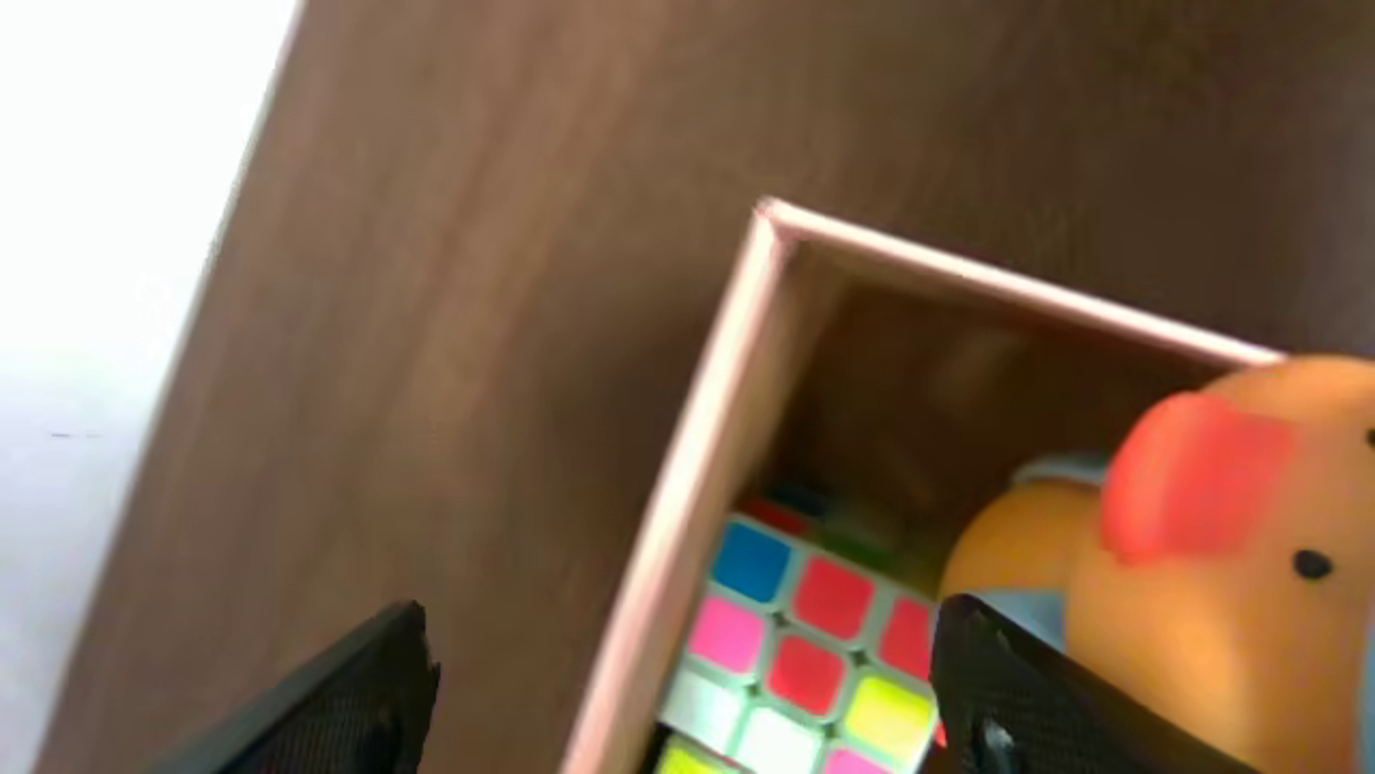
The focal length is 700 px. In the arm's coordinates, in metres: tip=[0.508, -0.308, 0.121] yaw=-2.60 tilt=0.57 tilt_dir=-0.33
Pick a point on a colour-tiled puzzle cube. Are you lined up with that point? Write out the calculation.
Colour-tiled puzzle cube: pixel (800, 691)
Going straight down, the gripper lands at: (795, 532)
Gap right in the image ≈ 0.003 m
Gap up in the image ≈ -0.034 m
Image right, in the arm's axes = (cos(yaw), sin(yaw)) = (cos(-2.60), sin(-2.60)) = (-0.857, -0.516)
Image up, in the arm's axes = (-sin(yaw), cos(yaw)) = (0.516, -0.857)
Move = gap right * image right + gap up * image up = 0.003 * (-0.857, -0.516) + (-0.034) * (0.516, -0.857) = (-0.020, 0.028) m
Target = tip + move = (0.508, -0.308) + (-0.020, 0.028) = (0.488, -0.280) m
Length of the move = sqrt((-0.020)^2 + 0.028^2) = 0.034 m
Lined up (within 0.02 m)? 0.034 >= 0.02, so no
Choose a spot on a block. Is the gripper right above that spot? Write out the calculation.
Block: pixel (753, 560)
Going straight down, the gripper lands at: (795, 532)
Gap right in the image ≈ -0.009 m
Gap up in the image ≈ -0.007 m
Image right, in the arm's axes = (cos(yaw), sin(yaw)) = (cos(-2.60), sin(-2.60)) = (-0.857, -0.516)
Image up, in the arm's axes = (-sin(yaw), cos(yaw)) = (0.516, -0.857)
Move = gap right * image right + gap up * image up = -0.009 * (-0.857, -0.516) + (-0.007) * (0.516, -0.857) = (0.004, 0.011) m
Target = tip + move = (0.508, -0.308) + (0.004, 0.011) = (0.512, -0.297) m
Length of the move = sqrt(0.004^2 + 0.011^2) = 0.012 m
Lined up (within 0.02 m)? 0.012 < 0.02, so yes
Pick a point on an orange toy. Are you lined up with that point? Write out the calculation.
Orange toy: pixel (1219, 592)
Going straight down, the gripper lands at: (795, 532)
Gap right in the image ≈ 0.060 m
Gap up in the image ≈ 0.016 m (as if seen from straight overhead; perspective puts the point's pixel below the landing spot)
Image right, in the arm's axes = (cos(yaw), sin(yaw)) = (cos(-2.60), sin(-2.60)) = (-0.857, -0.516)
Image up, in the arm's axes = (-sin(yaw), cos(yaw)) = (0.516, -0.857)
Move = gap right * image right + gap up * image up = 0.060 * (-0.857, -0.516) + 0.016 * (0.516, -0.857) = (-0.043, -0.045) m
Target = tip + move = (0.508, -0.308) + (-0.043, -0.045) = (0.465, -0.353) m
Length of the move = sqrt((-0.043)^2 + (-0.045)^2) = 0.062 m
Lined up (within 0.02 m)? 0.062 >= 0.02, so no
